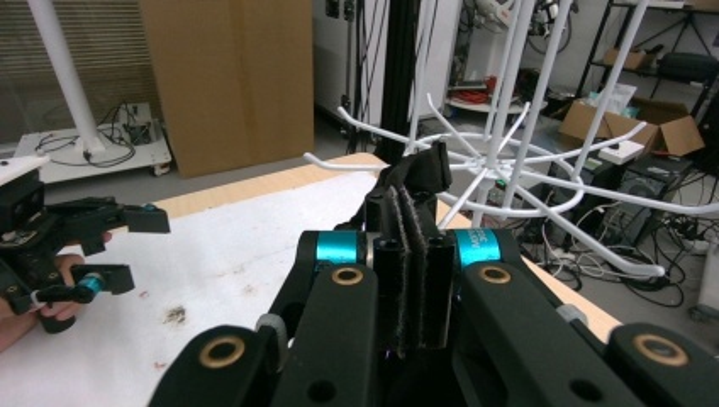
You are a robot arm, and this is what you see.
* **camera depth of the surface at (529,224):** 1.609 metres
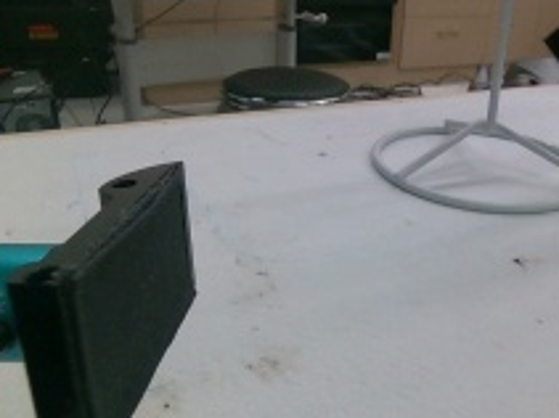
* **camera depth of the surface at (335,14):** 2.169 metres
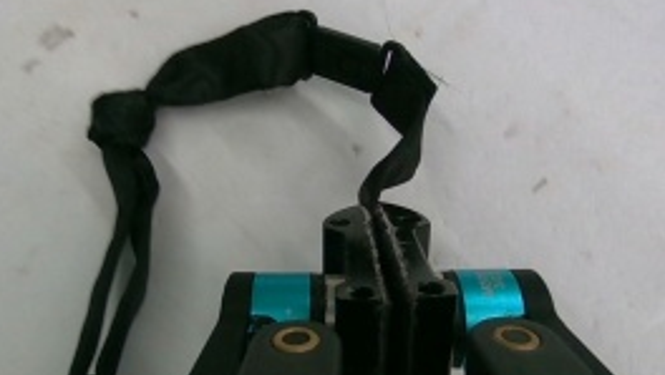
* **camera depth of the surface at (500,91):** 0.142 metres
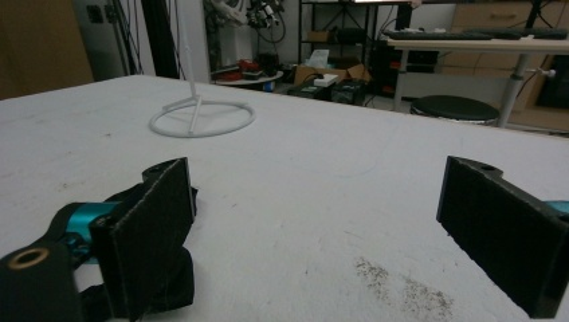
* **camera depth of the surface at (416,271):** 0.163 metres
